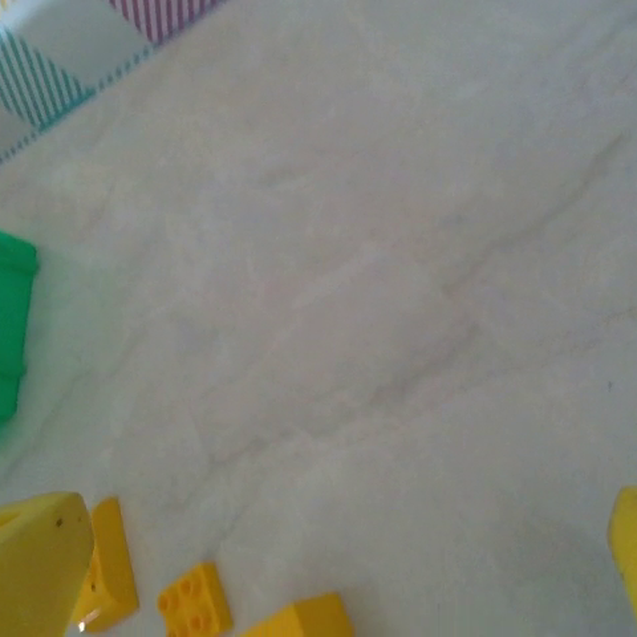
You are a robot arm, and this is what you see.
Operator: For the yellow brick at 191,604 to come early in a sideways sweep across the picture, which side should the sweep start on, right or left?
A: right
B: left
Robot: B: left
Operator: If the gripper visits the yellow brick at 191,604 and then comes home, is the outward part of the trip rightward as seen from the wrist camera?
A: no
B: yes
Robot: A: no
